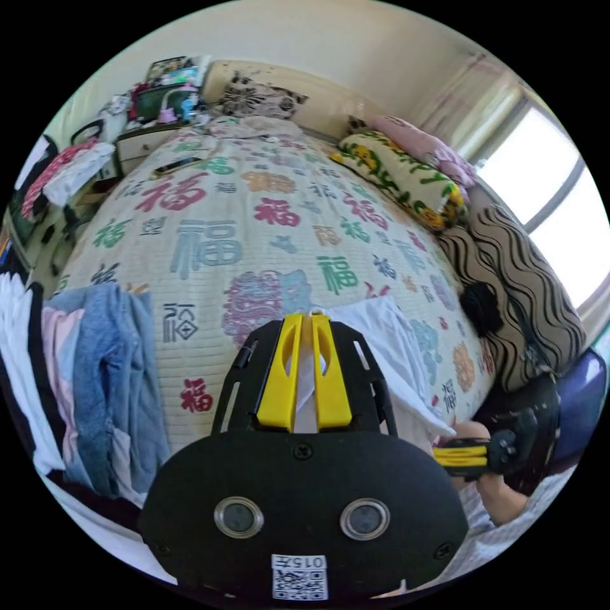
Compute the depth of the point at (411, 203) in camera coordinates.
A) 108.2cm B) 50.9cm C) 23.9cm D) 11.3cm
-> A)
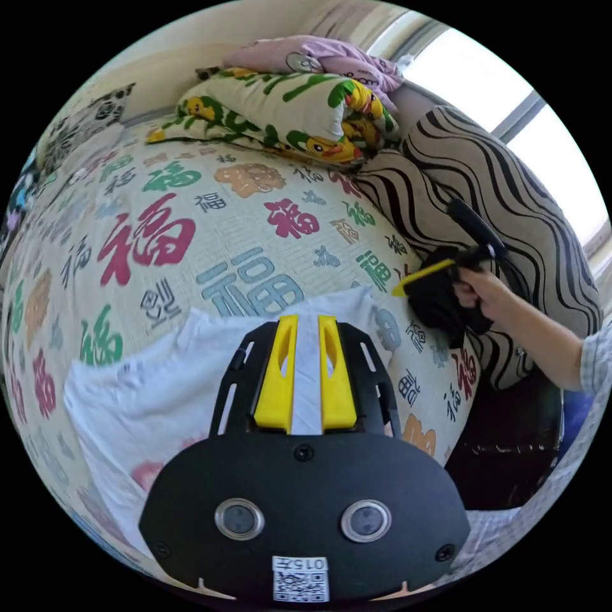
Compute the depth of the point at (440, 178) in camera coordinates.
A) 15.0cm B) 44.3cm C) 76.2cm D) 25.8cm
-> B)
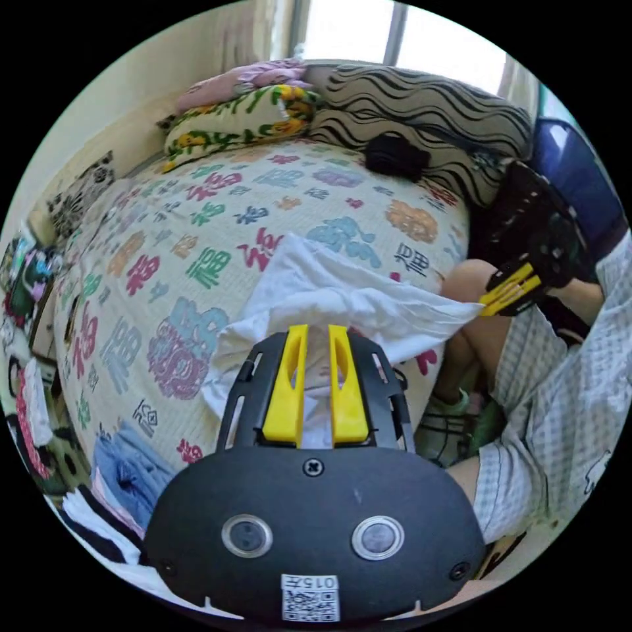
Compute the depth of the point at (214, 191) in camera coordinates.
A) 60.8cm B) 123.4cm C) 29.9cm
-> A)
